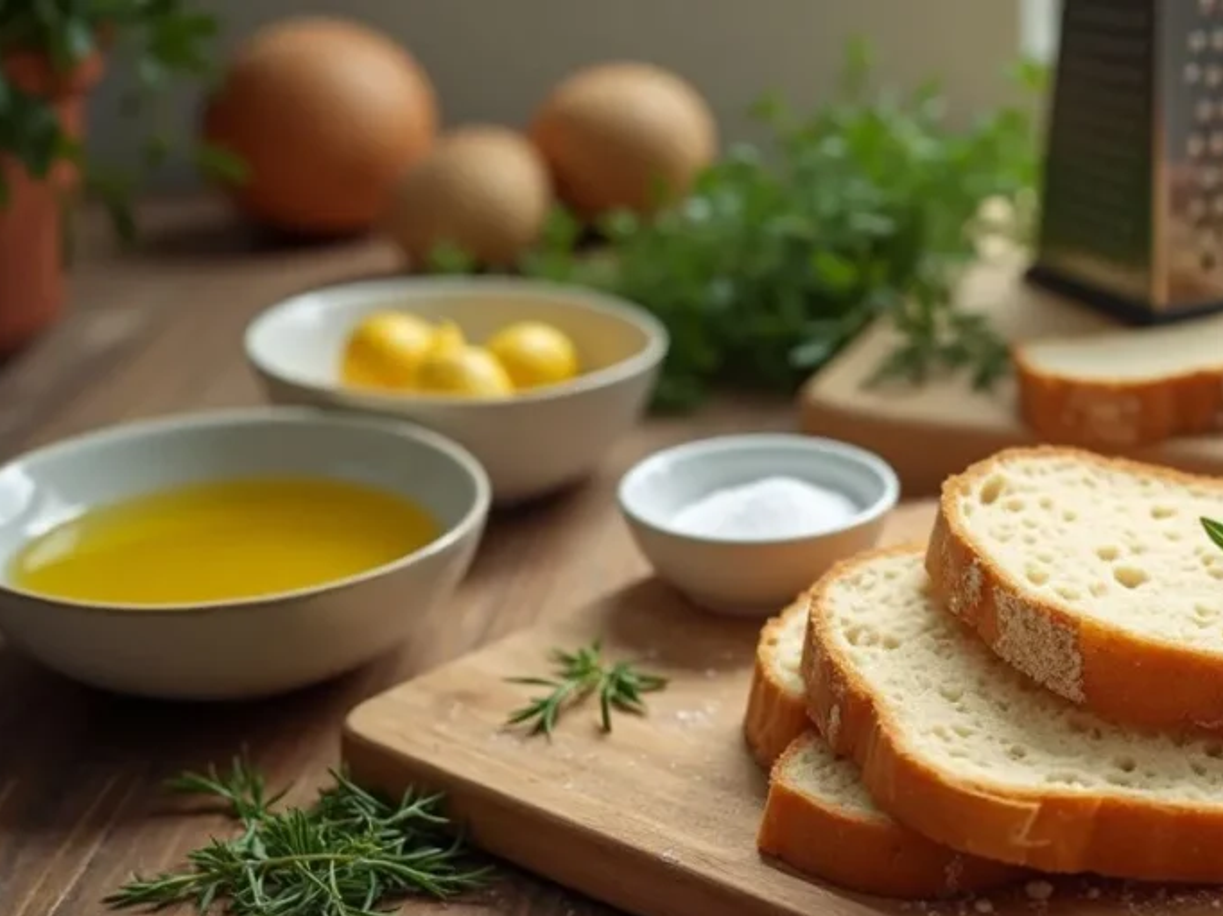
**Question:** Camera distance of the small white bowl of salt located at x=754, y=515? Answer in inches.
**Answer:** 29.0

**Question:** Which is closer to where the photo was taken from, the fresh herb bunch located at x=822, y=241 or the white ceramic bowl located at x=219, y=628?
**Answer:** white ceramic bowl

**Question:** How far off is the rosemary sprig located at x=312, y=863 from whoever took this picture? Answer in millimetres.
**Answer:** 636

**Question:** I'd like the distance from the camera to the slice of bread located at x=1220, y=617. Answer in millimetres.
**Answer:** 642

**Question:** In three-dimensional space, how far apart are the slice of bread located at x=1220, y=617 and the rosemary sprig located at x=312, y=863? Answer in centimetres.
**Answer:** 20.0

